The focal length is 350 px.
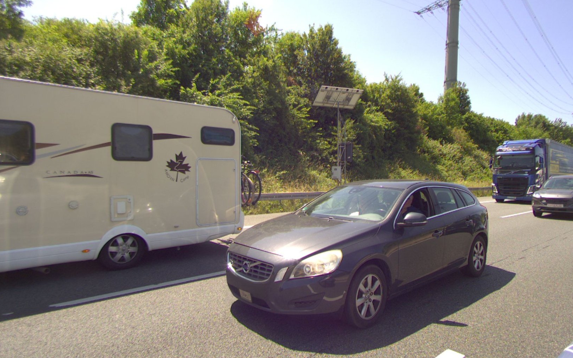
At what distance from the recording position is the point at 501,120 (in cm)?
6030

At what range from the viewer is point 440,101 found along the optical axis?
1916 inches

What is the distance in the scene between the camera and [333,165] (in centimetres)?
2041

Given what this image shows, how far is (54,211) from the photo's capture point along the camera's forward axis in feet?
16.5

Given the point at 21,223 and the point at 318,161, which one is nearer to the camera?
the point at 21,223

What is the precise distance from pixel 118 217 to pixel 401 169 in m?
27.2

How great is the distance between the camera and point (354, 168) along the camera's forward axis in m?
25.3

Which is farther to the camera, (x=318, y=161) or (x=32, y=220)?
(x=318, y=161)

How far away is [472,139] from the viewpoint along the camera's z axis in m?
44.0

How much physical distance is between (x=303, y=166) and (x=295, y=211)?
16841 mm

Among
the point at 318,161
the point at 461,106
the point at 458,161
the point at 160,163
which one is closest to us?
the point at 160,163

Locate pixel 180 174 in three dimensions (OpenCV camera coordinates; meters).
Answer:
(-1.87, -0.07, 6.23)

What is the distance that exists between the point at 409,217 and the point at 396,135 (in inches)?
1234

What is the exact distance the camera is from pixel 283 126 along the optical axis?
23692 mm

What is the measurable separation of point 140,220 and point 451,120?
177 feet

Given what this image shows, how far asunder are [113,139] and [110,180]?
0.62 m

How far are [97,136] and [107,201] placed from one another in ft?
3.19

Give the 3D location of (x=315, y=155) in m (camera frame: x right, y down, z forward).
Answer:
(1.99, -1.57, 23.94)

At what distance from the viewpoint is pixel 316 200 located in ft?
17.0

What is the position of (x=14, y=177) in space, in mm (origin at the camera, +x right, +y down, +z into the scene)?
(-3614, -15, 4741)

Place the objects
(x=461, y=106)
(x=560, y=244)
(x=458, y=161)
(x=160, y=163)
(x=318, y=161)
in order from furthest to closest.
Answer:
(x=461, y=106) > (x=458, y=161) > (x=318, y=161) > (x=560, y=244) > (x=160, y=163)

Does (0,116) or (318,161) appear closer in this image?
(0,116)

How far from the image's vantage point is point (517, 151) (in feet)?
68.5
